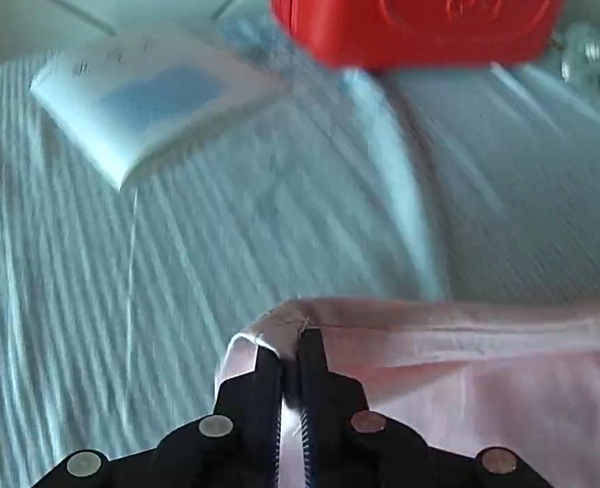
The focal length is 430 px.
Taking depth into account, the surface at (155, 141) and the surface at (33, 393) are 17.4 cm apart.
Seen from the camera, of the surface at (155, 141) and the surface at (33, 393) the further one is the surface at (155, 141).
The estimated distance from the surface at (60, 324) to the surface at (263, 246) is 12.1 cm.
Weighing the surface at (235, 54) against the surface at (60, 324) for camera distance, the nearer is the surface at (60, 324).
